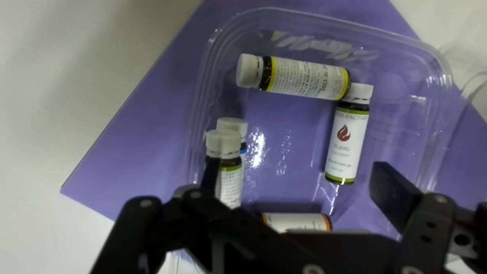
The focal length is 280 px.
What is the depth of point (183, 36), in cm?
18.9
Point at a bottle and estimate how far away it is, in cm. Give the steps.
Position in the image: (281, 75)
Edge pixels: (236, 69), (350, 85)
Size in the image = √((350 − 236)² + (85 − 69)²) = 115 px
Actual size ≈ 8.4 cm
Depth = focal length × actual size / size in the image = 280 × 8.4 / 115 = 20.5 cm
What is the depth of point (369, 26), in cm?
21.2
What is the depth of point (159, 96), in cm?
19.6
